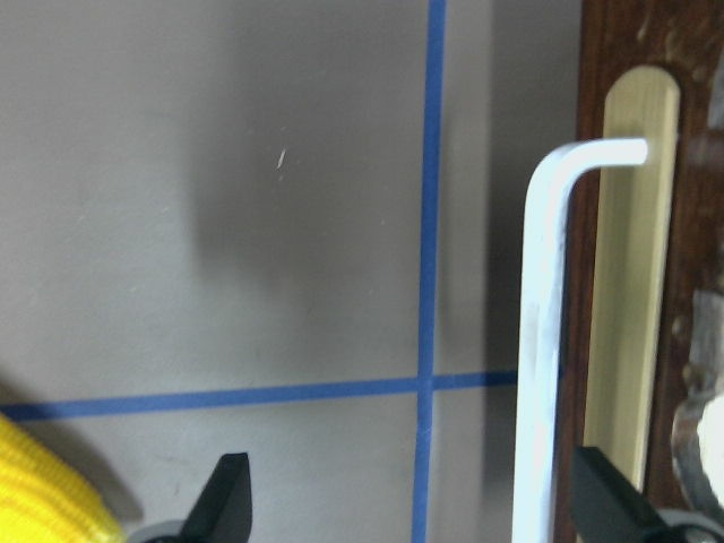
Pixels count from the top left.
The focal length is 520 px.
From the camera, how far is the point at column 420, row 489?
I'd estimate 33.7 centimeters.

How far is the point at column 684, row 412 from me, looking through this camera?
16.2 centimeters from the camera.

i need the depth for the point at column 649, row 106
16.2 centimeters from the camera.

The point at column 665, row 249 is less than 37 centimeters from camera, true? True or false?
True

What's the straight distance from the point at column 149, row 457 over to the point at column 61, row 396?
That's roughly 5.8 centimeters.

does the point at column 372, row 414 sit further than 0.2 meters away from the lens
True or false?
True

